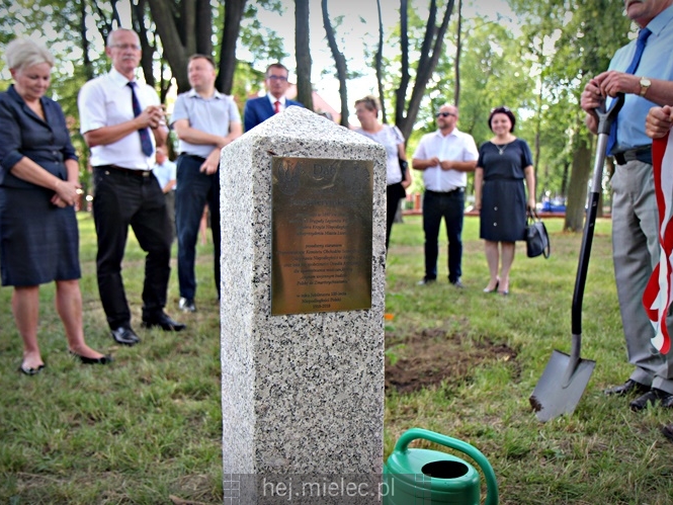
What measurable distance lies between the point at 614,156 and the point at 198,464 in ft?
8.96

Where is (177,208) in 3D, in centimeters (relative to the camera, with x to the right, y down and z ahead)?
(-144, -40, 520)

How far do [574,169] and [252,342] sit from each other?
14.6m

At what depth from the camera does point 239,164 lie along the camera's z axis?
1870 millimetres

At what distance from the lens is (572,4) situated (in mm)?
8048

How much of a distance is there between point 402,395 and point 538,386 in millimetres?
750

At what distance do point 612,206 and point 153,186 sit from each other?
129 inches

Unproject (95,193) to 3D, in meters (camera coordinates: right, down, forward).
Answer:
(-1.82, -0.44, 4.31)

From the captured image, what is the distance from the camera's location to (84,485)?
7.80ft

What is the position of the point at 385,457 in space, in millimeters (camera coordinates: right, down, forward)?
(215, 912, 2559)

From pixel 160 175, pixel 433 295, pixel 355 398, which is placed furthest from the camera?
pixel 160 175

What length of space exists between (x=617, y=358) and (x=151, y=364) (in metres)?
3.06

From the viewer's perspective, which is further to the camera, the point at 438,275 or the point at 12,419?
the point at 438,275

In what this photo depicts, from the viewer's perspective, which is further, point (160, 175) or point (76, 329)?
point (160, 175)

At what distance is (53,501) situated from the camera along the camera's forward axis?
2.25 m

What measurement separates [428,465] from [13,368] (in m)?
3.18

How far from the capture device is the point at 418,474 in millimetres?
1775

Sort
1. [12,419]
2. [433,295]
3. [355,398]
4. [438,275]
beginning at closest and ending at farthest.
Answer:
1. [355,398]
2. [12,419]
3. [433,295]
4. [438,275]

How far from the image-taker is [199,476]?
246 centimetres

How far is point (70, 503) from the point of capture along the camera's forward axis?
224cm

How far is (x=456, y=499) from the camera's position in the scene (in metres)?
1.71

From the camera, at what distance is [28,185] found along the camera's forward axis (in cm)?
363

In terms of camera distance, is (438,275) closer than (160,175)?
Yes
